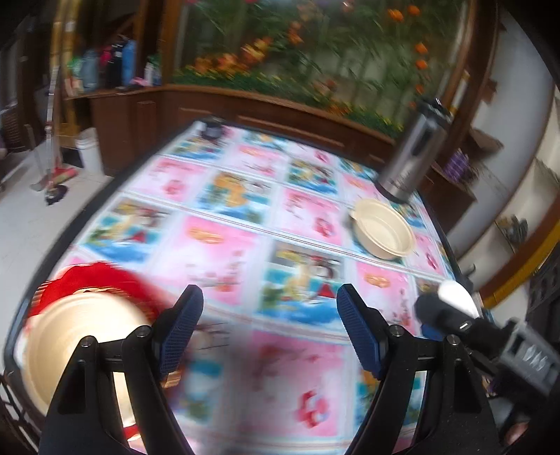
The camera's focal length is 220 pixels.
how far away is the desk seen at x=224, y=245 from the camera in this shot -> approx. 31.6 cm
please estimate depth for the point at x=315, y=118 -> approx. 114.6 cm
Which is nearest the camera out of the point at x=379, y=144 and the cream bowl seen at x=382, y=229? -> the cream bowl seen at x=382, y=229
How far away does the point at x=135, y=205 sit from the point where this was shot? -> approx. 32.7 cm
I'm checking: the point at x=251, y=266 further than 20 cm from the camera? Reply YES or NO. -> YES
